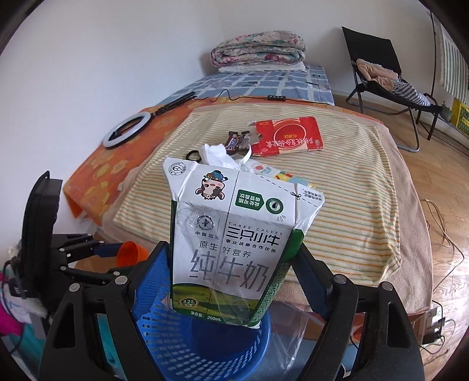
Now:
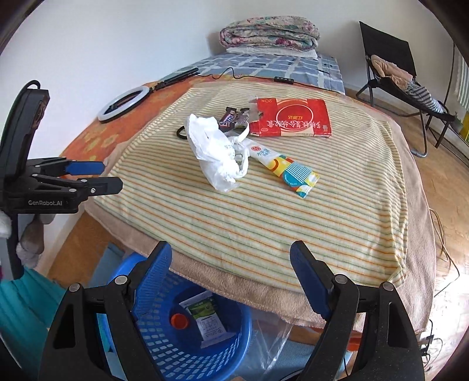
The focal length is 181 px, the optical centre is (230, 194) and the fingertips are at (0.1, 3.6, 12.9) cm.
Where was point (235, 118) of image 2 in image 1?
[238, 142]
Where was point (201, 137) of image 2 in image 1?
[216, 163]
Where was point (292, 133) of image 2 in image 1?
[288, 150]
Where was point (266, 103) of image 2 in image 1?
[263, 125]
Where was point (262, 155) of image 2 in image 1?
[265, 173]
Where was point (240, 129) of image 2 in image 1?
[243, 151]
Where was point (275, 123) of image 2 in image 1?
[273, 143]
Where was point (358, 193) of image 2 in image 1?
[351, 196]
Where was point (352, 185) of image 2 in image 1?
[345, 190]
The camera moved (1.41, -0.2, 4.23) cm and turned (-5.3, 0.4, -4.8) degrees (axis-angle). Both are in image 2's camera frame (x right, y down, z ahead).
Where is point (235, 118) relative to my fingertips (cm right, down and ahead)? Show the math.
In image 1: (238, 142)
Lens distortion: small
With the camera's turn undone = (238, 142) rotated by (5.3, -0.4, 4.8) degrees = (242, 124)
Shift in x = 242 − 235 = 7 px, too small to triangulate
Depth by eye ≈ 29.5 cm
Right of the camera ≈ 0.9 cm
Down from the camera ≈ -13.3 cm
From the fingertips = (right, down, depth) − fingertips = (0.9, -13.3, 29.5) − (0.1, 3.6, 12.9) = (0.8, -16.9, 16.6) cm
Between the fingers? no
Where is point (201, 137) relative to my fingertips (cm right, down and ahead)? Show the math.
In image 1: (216, 163)
Lens distortion: small
With the camera's turn undone = (216, 163) rotated by (5.3, -0.4, 4.8) degrees = (218, 144)
Shift in x = 218 − 201 = 17 px
Pixels from centre = 218 − 230 = -12 px
Depth = (focal length × move right − pixels from centre × move ahead) / shift = (181 × 1.41 − (-12) × 4.23) / 17 = (255.21 − (-50.76)) / 17 = 305.97 / 17 = 18.0 cm
Right of the camera ≈ -3.1 cm
Down from the camera ≈ -6.0 cm
From the fingertips = (right, down, depth) − fingertips = (-3.1, -6.0, 18.0) − (0.1, 3.6, 12.9) = (-3.2, -9.6, 5.1) cm
Between the fingers? no
